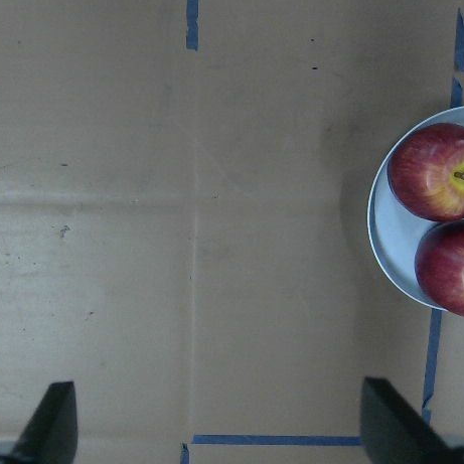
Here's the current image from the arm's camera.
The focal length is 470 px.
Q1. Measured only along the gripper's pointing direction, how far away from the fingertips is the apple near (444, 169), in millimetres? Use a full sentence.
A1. The approach depth from the fingertips to the apple near (444, 169) is about 204 millimetres.

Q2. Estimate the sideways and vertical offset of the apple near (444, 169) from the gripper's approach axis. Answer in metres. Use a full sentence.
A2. The sideways and vertical offset from the gripper's axis to the apple near (444, 169) is 0.187 metres to the right and 0.076 metres up.

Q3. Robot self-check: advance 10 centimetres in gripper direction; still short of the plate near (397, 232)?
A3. yes

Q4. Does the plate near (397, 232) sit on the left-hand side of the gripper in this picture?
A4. no

